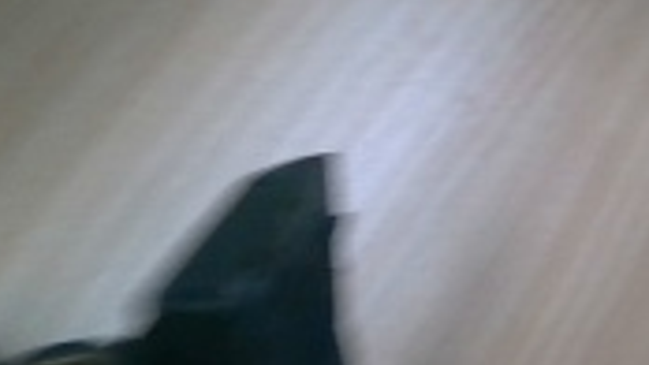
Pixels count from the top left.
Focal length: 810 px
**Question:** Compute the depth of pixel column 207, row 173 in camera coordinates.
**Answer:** Around 0.175 meters

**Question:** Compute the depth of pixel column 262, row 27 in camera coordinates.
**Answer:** Around 0.190 meters

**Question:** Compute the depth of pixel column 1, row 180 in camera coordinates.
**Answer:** Around 0.174 meters

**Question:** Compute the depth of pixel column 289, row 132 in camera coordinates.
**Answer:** Around 0.179 meters

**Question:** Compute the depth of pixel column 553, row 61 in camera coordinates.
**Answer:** Around 0.186 meters

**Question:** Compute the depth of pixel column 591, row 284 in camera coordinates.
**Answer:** Around 0.163 meters

